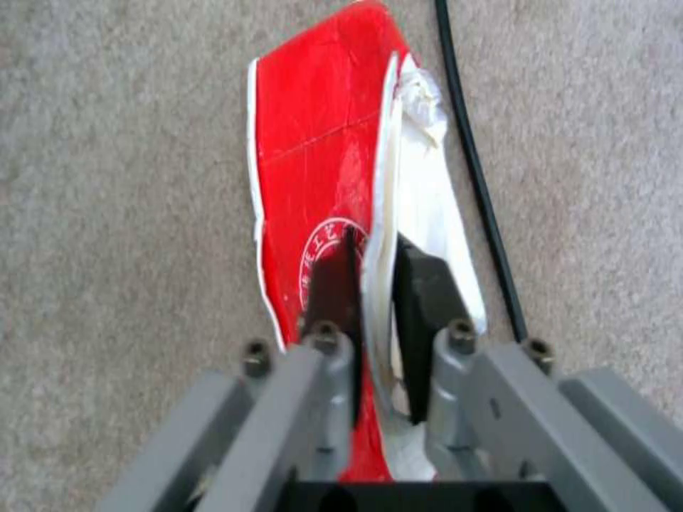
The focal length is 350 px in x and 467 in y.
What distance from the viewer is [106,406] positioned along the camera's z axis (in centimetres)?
16.0

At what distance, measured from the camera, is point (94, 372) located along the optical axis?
0.161 metres

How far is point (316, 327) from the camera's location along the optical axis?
0.286 feet

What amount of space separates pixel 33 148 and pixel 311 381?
7.06 inches

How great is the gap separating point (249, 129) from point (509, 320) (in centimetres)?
15.1

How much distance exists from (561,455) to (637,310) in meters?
0.180

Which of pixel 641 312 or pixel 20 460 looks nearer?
pixel 20 460

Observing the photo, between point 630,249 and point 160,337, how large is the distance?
0.248m

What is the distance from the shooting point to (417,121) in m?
0.133

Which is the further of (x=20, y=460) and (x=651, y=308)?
(x=651, y=308)

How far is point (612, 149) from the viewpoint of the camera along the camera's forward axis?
192 millimetres

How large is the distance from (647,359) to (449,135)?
13.8 centimetres

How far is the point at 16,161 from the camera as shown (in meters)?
0.163

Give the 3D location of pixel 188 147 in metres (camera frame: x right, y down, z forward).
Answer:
(-0.077, -0.041, 0.171)

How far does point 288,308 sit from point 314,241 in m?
0.027

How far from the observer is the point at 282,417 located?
6.2cm

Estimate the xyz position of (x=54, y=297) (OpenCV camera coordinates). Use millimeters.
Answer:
(-136, 14, 162)

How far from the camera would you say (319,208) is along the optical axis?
0.478 ft

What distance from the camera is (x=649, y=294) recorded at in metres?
0.187

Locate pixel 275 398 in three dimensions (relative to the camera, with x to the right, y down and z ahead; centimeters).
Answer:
(-1.3, 2.0, 6.6)
